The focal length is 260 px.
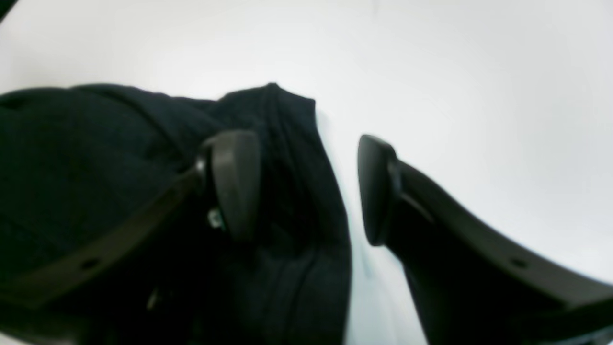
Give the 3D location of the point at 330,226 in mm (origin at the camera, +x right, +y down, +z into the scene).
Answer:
(11, 25, 120)

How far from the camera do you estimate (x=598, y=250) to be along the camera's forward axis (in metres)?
0.135

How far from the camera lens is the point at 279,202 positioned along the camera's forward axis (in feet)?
0.408

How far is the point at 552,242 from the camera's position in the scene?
0.444 feet

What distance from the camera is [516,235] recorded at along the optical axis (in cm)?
13.6

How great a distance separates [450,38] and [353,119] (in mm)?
76

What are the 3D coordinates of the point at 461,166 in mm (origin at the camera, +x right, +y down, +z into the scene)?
(83, -3, 141)

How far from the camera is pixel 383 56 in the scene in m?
0.151

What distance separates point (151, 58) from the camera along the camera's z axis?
150 mm

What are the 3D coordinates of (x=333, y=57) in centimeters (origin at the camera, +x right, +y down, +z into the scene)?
(1.5, -6.6, 15.1)

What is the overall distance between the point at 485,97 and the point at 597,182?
0.075 m

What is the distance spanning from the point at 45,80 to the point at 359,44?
0.184 m

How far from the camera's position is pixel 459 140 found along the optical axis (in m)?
0.144

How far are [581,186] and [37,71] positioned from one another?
1.032 ft

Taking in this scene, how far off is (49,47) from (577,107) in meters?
0.310

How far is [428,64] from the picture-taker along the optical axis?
150 mm

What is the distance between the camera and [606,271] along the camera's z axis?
5.23 inches
